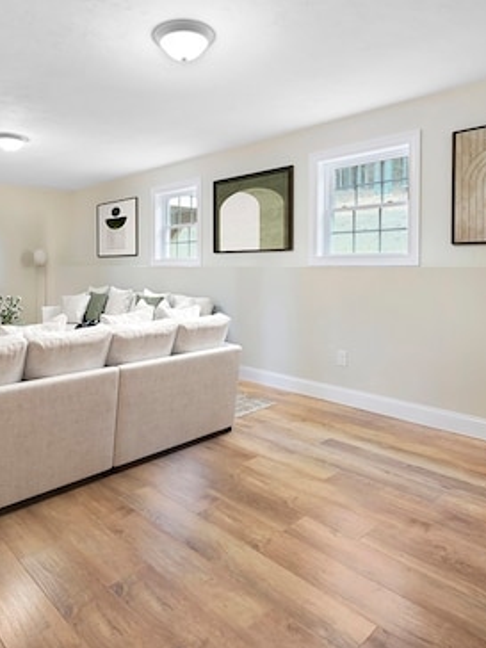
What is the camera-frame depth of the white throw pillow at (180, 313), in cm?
433.2
